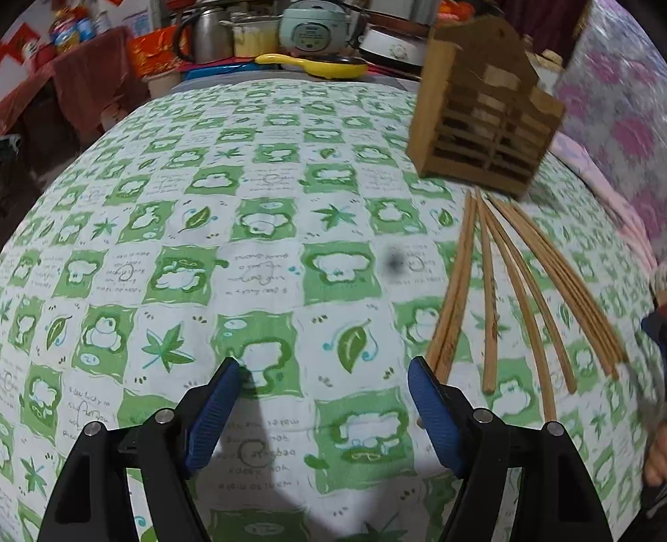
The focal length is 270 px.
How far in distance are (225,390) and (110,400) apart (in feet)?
0.240

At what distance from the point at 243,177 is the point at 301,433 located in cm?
19.3

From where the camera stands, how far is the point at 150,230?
0.164m

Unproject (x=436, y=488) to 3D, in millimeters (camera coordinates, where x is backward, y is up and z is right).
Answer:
(-89, -98, 48)

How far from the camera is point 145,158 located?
230mm

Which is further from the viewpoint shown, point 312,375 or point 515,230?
point 515,230

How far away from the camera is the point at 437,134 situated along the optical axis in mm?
215

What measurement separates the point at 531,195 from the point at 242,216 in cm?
34.2

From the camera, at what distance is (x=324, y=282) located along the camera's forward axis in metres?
0.154

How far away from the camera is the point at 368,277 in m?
0.161

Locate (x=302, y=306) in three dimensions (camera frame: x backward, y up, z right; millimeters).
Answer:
(-143, -19, -16)

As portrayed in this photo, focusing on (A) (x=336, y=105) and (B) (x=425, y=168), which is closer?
(B) (x=425, y=168)

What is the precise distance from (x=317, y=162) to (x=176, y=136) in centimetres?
18.8

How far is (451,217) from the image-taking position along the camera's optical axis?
213 millimetres

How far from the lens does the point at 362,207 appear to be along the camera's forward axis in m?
0.203

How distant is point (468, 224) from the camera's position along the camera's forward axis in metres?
0.209

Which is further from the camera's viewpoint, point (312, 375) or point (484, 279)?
point (484, 279)

